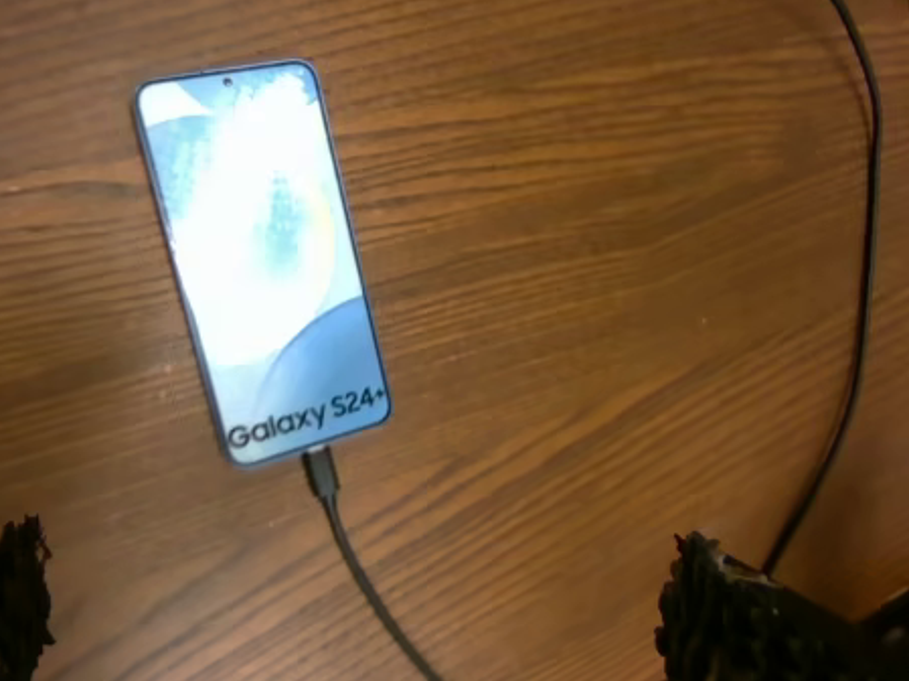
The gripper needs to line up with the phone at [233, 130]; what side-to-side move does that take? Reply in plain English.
Estimate: 5.2cm to the left.
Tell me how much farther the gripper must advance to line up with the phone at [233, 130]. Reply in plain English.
About 20.3cm, forward only.
